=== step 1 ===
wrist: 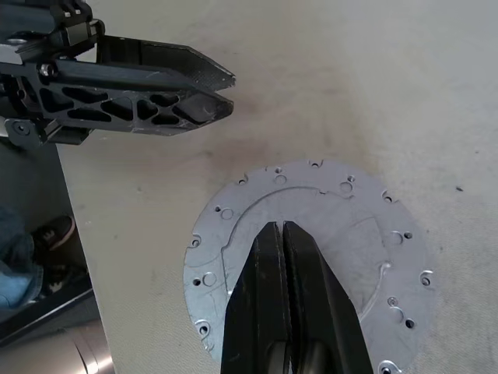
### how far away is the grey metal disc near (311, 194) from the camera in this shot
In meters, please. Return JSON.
{"result_m": 0.114}

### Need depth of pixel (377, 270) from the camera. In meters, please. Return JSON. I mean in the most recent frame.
{"result_m": 0.092}

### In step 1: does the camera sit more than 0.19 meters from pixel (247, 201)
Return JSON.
{"result": false}

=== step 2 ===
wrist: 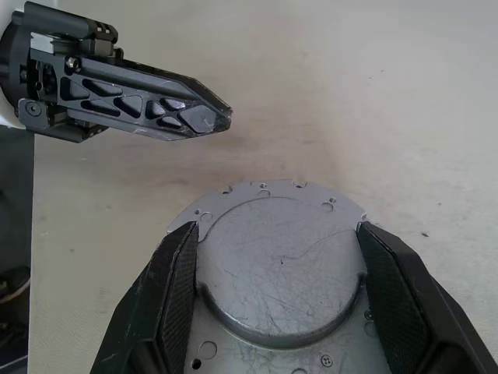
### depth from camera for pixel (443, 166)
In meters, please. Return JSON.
{"result_m": 0.171}

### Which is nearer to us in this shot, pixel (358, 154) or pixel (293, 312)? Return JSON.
{"result": "pixel (293, 312)"}

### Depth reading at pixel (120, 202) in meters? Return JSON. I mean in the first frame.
{"result_m": 0.167}

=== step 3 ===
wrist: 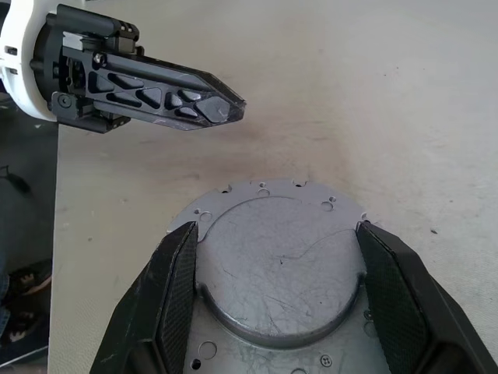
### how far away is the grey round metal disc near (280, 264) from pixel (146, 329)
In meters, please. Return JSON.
{"result_m": 0.045}

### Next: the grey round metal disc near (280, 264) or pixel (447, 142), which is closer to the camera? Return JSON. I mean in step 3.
{"result": "grey round metal disc near (280, 264)"}

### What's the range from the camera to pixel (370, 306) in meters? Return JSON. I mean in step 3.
{"result_m": 0.089}

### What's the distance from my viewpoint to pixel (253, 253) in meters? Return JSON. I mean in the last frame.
{"result_m": 0.098}

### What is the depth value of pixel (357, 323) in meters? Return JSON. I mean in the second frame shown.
{"result_m": 0.086}

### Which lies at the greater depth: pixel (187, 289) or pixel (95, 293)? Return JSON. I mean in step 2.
{"result": "pixel (95, 293)"}

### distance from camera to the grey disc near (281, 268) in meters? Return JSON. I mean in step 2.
{"result_m": 0.094}

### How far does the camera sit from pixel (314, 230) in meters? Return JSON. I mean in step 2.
{"result_m": 0.104}

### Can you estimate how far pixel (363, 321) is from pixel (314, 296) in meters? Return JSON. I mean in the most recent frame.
{"result_m": 0.016}

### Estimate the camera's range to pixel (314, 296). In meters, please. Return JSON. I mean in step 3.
{"result_m": 0.088}

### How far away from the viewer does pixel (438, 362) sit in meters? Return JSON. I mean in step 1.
{"result_m": 0.116}

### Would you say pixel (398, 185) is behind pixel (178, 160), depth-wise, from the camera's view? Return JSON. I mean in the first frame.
{"result": false}

